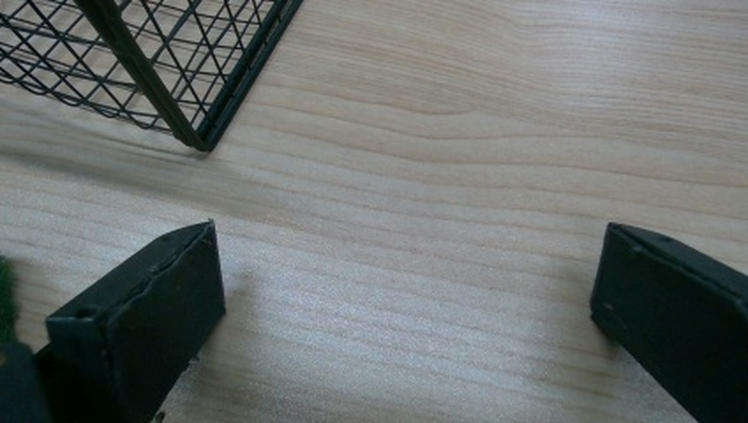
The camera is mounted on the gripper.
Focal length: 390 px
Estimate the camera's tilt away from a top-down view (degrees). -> 26 degrees.
